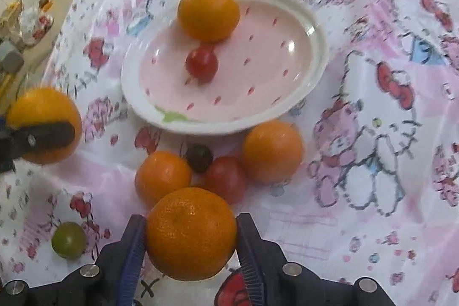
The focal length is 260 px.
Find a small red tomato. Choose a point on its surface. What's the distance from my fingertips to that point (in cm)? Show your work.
Where the fingertips would meet: pixel (192, 227), depth ≈ 12.9 cm
Small red tomato: pixel (225, 176), depth ≈ 17.5 cm
Forward = object depth - fingertip depth = 17.5 - 12.9 = 4.6 cm
Right of the fingertips ≈ 2.3 cm
Down from the fingertips ≈ -2.3 cm
Total distance = sqrt(forward^2 + right^2 + down^2) = sqrt(4.6^2 + 2.3^2 + (-2.3)^2) = 5.6 cm
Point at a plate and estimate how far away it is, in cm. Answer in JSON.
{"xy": [275, 57], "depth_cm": 22.8}
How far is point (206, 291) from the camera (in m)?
0.16
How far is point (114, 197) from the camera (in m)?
0.21
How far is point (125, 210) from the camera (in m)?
0.21
